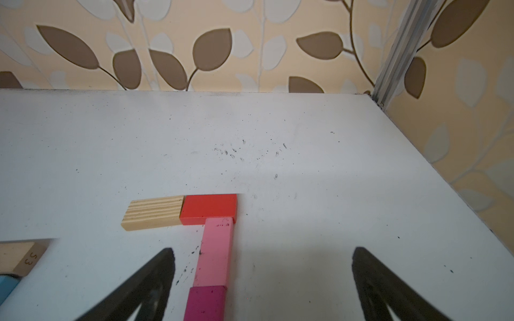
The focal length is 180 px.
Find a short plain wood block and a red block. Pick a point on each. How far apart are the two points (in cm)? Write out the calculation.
Short plain wood block: pixel (150, 213), depth ≈ 20.9 cm
Red block: pixel (202, 206), depth ≈ 21.7 cm
Difference in the image plane ≈ 5.8 cm
Depth difference = 21.7 − 20.9 = 0.8 cm
Straight-line distance = √(difference in the image plane² + depth difference²) = √(5.8² + 0.8²) = 5.9 cm
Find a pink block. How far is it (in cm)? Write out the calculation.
Pixel: (213, 265)
Edge pixels: (200, 250), (230, 254)
Apparent size = √((230 − 200)² + (254 − 250)²) = 30 px
Real size ≈ 3.1 cm
Distance from the camera = focal length × real size / apparent size = 180 × 3.1 / 30 = 18.6 cm
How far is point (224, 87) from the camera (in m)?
0.49
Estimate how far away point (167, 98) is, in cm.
45.8
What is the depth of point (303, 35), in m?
0.43
